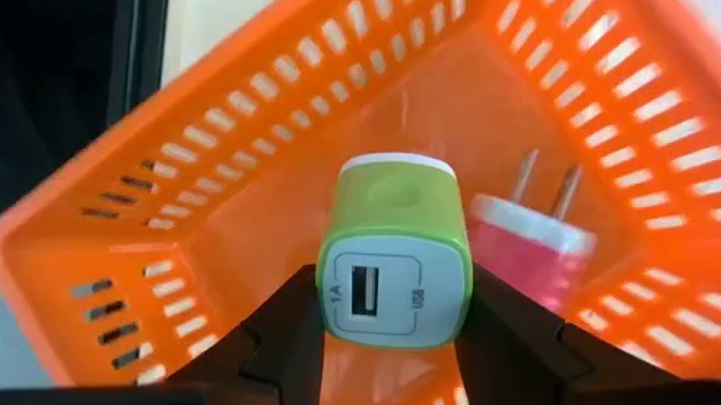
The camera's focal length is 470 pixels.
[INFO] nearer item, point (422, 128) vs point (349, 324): point (349, 324)
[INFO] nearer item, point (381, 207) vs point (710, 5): point (381, 207)
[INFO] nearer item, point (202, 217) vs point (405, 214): point (405, 214)
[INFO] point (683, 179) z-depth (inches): 4.5
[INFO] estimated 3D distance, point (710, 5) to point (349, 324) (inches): 5.8
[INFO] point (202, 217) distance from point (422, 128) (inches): 3.2
